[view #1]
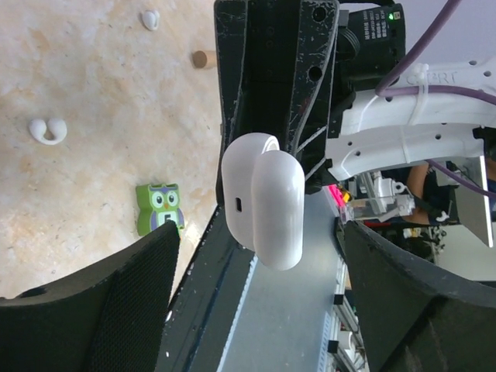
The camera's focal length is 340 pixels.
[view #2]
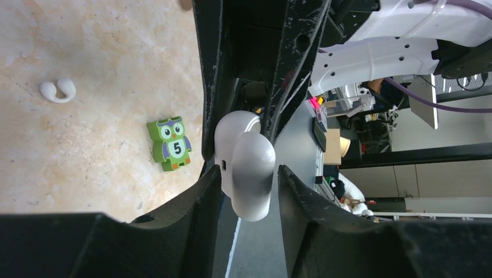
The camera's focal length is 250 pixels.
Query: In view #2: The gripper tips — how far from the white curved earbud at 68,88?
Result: approx. 0.213 m
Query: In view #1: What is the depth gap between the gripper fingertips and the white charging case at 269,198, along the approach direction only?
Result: approx. 0.007 m
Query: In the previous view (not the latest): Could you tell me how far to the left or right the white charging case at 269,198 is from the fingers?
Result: 0.003 m right
